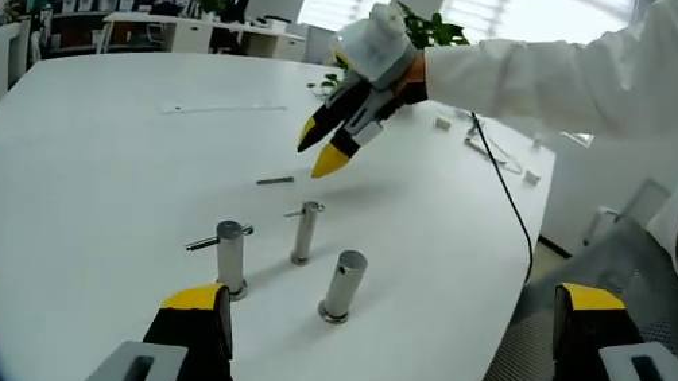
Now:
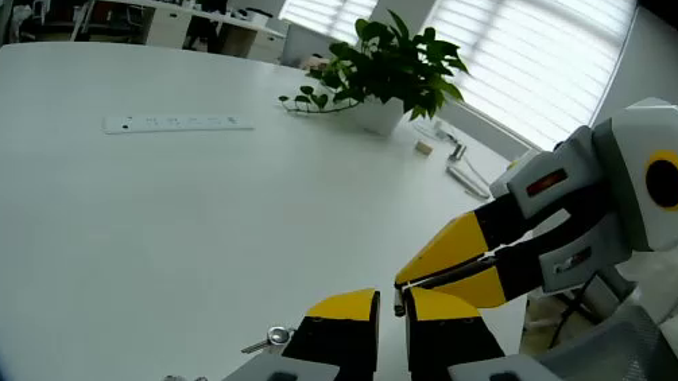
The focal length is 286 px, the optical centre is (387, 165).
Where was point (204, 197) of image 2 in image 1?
[250, 151]
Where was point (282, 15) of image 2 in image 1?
[300, 19]
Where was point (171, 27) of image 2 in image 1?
[194, 40]
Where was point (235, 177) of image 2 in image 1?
[275, 139]
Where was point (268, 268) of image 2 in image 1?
[305, 195]
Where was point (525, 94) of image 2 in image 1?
hidden
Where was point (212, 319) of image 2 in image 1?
[257, 225]
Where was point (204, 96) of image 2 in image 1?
[240, 86]
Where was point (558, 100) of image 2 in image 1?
hidden
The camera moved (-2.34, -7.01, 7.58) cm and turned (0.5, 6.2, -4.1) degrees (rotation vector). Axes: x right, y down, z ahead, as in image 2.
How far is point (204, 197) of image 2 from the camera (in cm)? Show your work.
In image 1: (250, 151)
Lens distortion: too large to triangulate
Depth ≈ 28.3 cm
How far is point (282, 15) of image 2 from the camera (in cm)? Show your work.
In image 1: (300, 19)
Lens distortion: too large to triangulate
Depth ≈ 353.4 cm
